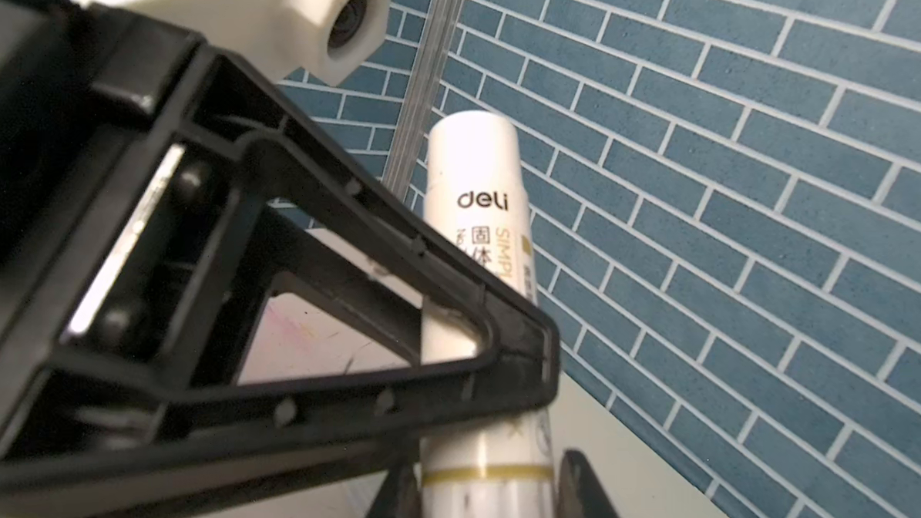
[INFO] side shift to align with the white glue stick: 2 millimeters to the right
